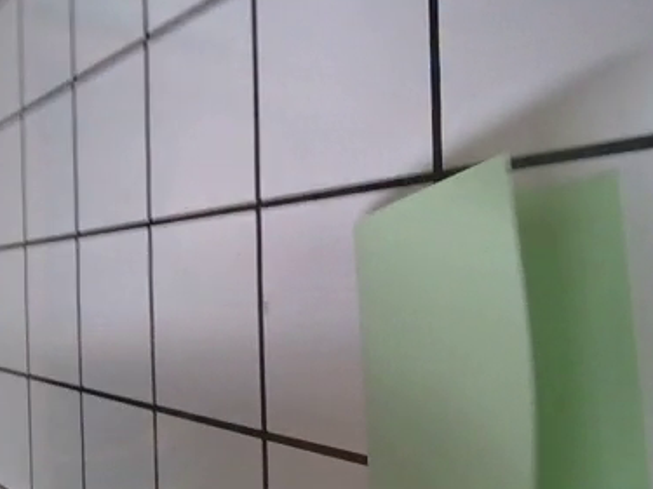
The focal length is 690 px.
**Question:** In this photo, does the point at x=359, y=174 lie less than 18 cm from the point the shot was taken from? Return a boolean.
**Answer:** False

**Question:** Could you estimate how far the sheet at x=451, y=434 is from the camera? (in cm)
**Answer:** Depth: 22 cm.

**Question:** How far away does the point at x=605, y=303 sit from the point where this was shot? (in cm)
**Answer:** Estimated at 18 cm.

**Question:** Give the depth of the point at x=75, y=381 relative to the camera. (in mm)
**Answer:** I'd say 451 mm.

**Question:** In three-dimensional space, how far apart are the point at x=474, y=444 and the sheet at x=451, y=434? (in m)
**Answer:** Best guess: 0.01 m.

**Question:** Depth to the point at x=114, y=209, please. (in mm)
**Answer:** The depth is 409 mm.

